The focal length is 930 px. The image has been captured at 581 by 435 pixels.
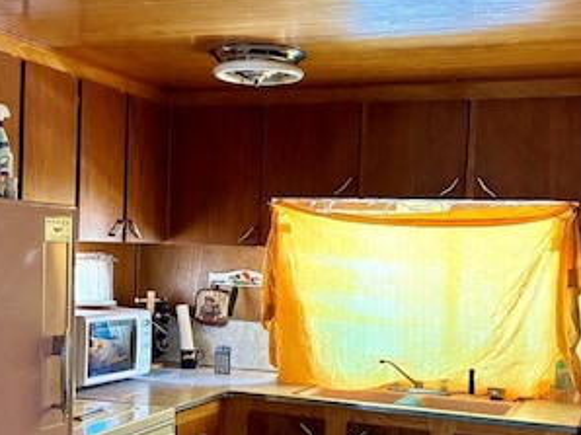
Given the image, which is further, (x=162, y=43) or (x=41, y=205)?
(x=162, y=43)

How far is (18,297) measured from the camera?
7.78ft

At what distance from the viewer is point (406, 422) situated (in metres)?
3.32

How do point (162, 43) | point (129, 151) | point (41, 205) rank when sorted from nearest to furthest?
point (41, 205) → point (162, 43) → point (129, 151)

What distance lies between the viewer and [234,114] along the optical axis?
12.9ft

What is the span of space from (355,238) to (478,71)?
0.87 metres

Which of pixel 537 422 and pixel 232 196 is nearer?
pixel 537 422

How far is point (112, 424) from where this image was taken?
2.83 meters

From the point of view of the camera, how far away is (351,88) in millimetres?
3779

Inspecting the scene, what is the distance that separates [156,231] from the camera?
3.95m

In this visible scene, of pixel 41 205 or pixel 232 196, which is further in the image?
pixel 232 196

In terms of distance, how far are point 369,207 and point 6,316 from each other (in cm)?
189

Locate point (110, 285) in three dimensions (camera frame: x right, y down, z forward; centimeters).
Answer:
(-79, 30, 404)

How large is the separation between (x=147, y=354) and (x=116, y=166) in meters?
0.76

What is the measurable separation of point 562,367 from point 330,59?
1.50 m

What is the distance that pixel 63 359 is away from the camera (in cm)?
251

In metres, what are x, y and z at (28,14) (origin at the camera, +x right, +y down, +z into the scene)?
(-0.78, -0.60, 2.80)

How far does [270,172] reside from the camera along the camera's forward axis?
12.7 ft

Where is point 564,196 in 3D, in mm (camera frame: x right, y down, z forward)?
(1012, -76, 3475)

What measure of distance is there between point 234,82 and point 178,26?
18.6 inches

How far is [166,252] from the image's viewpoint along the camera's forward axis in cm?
426

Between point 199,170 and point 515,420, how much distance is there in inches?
65.8

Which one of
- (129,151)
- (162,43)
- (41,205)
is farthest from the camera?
(129,151)
